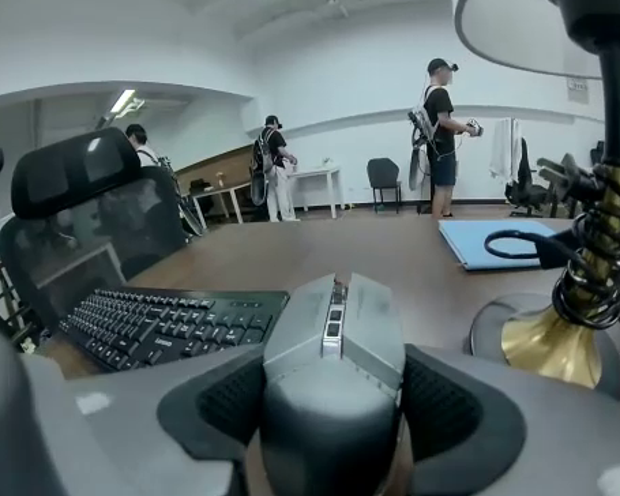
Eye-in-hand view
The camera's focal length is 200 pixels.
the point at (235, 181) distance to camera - 4.42 m
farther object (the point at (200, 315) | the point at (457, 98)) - the point at (457, 98)
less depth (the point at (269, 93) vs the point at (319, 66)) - the point at (319, 66)
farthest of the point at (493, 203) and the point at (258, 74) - the point at (258, 74)
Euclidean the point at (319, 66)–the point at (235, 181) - 2.89 m
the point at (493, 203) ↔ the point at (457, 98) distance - 1.76 m
